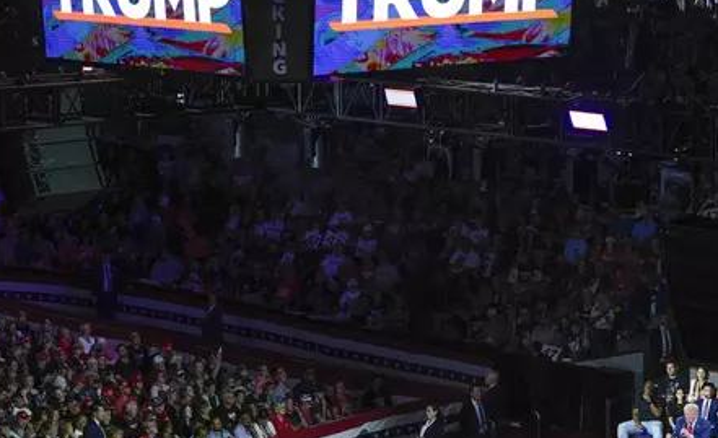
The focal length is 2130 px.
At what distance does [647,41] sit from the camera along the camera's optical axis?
2597 centimetres

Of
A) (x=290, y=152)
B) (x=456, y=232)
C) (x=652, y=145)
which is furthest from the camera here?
(x=290, y=152)

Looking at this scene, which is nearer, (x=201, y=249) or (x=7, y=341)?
(x=7, y=341)

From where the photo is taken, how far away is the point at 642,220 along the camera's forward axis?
30.3 metres

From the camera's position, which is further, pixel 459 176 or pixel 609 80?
pixel 459 176

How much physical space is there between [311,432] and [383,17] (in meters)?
5.17

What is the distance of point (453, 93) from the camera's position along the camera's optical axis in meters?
29.7

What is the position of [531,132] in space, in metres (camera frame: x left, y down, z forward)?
(-2.32, -1.16, 28.68)

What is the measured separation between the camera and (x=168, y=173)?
122ft

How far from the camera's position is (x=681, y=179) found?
1193 inches

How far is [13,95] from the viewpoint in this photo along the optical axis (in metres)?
30.6

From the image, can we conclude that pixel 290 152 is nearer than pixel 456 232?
No

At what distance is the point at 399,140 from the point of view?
117ft

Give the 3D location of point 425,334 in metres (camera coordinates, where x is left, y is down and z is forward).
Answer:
(-0.94, 1.63, 30.06)

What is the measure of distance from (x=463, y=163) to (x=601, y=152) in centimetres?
614

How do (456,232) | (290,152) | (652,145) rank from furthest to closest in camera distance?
(290,152), (456,232), (652,145)

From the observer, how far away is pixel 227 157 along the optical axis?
37897 millimetres

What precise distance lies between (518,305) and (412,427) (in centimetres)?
308

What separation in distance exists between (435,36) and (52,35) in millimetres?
5288

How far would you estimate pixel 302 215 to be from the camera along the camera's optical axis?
111ft

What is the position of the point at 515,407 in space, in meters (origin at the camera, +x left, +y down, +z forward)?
(-2.09, 2.53, 28.57)

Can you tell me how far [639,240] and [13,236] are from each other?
10.8 meters

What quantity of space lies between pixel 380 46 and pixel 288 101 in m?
5.41
